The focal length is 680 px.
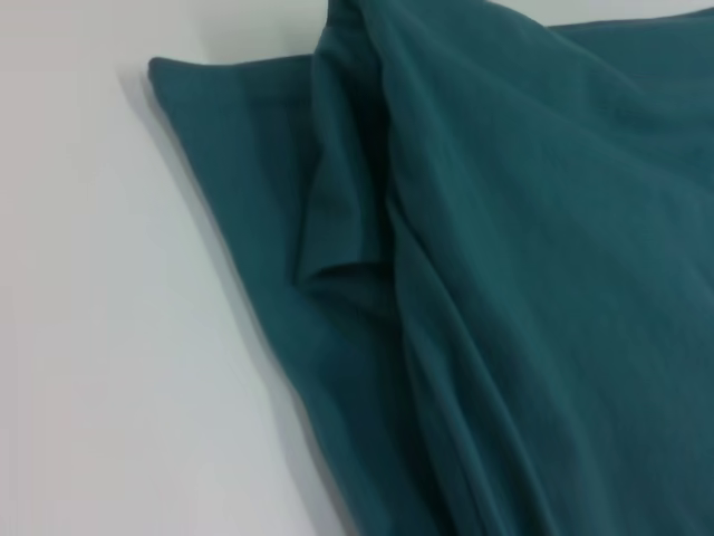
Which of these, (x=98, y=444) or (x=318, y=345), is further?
(x=318, y=345)

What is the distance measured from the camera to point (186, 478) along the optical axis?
0.208 m

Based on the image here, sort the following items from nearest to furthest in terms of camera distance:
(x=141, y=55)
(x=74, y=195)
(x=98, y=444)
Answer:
(x=98, y=444), (x=74, y=195), (x=141, y=55)

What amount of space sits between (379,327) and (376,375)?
19 millimetres

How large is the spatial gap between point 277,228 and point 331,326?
1.79 inches

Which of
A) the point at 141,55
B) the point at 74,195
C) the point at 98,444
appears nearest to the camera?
the point at 98,444

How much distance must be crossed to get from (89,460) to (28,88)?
0.471 feet

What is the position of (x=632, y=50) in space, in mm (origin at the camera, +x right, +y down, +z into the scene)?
(153, -120, 371)

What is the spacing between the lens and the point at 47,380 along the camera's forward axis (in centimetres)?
21.1

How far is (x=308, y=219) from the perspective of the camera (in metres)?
0.266

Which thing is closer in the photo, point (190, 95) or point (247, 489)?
point (247, 489)

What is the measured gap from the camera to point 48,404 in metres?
0.208

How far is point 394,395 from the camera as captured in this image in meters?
0.242

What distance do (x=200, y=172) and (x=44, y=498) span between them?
0.127 m

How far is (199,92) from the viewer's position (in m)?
0.281

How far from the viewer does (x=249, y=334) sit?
23.8 cm

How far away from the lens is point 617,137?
331 mm

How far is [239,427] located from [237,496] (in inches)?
0.85

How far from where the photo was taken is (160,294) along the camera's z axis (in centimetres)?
23.5

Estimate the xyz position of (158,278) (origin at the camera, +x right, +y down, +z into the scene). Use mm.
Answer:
(-67, 2, 238)

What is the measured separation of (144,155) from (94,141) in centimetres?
1.8

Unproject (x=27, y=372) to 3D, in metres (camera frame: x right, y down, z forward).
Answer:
(-0.099, 0.031, 0.210)
